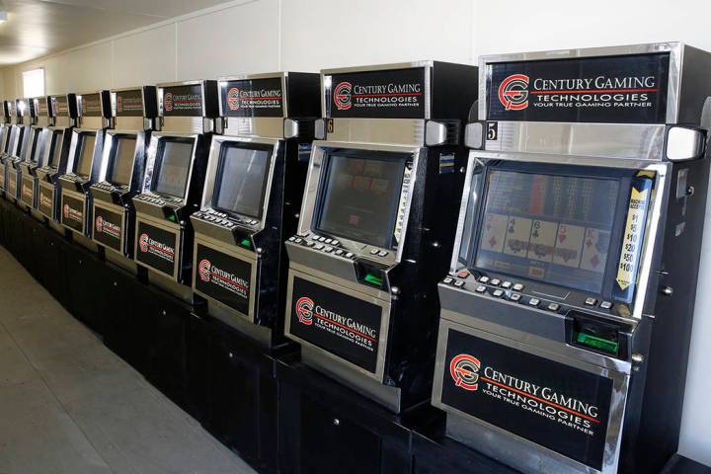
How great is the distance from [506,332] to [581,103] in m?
0.68

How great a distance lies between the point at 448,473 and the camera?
199 centimetres

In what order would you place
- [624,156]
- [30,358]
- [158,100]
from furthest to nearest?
[30,358]
[158,100]
[624,156]

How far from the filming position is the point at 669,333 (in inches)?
67.9

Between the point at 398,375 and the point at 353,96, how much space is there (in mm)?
1087

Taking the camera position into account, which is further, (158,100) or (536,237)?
(158,100)

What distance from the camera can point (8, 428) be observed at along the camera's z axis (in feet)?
11.7

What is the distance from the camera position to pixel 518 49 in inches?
96.5

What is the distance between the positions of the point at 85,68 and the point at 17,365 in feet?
13.6

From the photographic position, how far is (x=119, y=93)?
4484 mm

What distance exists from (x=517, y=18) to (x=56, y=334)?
14.8 ft

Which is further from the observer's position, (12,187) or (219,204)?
(12,187)

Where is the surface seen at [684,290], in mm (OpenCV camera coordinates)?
(995, 163, 1811)

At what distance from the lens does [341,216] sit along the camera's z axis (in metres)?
2.44

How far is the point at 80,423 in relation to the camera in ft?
11.8

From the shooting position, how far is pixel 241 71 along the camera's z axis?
13.6ft

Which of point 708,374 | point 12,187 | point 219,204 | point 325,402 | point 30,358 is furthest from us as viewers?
point 12,187

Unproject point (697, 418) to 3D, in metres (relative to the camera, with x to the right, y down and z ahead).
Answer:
(1.16, 0.62, 2.04)

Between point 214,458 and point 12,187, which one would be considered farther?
point 12,187

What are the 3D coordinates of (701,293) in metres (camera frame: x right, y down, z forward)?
(1.15, 0.19, 1.99)

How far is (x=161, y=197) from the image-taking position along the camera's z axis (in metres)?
3.71

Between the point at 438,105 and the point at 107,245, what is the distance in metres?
3.17

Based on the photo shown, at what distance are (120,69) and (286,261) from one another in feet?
14.2
